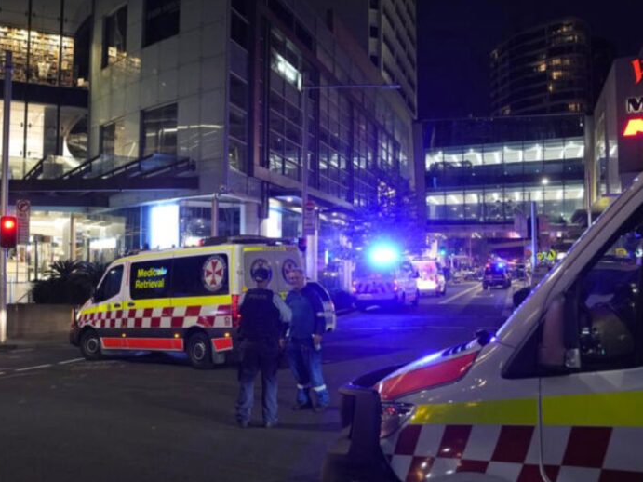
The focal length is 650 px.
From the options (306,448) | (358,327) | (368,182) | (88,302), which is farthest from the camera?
(368,182)

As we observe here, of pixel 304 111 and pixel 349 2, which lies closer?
pixel 304 111

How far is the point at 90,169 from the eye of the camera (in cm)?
2783

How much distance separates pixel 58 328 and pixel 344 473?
1931cm

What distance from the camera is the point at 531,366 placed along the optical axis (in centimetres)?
273

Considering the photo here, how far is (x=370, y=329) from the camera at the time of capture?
18.0 meters

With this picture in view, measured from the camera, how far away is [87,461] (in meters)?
6.20

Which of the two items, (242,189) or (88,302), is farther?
(242,189)

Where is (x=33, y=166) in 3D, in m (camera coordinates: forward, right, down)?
(32.39, -13.97, -3.63)

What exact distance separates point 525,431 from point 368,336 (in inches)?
542

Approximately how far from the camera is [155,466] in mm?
5996

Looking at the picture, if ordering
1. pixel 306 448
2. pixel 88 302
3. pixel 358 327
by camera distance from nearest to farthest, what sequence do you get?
pixel 306 448
pixel 88 302
pixel 358 327

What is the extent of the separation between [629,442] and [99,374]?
35.4 feet

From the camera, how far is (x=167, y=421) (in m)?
7.82

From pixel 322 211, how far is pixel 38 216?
14534 mm

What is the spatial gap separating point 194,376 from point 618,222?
9.61m

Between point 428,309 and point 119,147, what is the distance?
16.9 metres

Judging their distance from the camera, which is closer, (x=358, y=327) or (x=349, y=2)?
(x=358, y=327)

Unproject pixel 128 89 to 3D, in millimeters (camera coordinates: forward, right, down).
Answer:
(31105, -9014, -7094)

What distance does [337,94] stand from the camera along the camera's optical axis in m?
41.6

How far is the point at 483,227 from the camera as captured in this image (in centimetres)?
6325

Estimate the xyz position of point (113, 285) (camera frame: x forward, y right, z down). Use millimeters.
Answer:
(13952, -4384, 934)

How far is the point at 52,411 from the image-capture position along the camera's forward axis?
28.1 ft
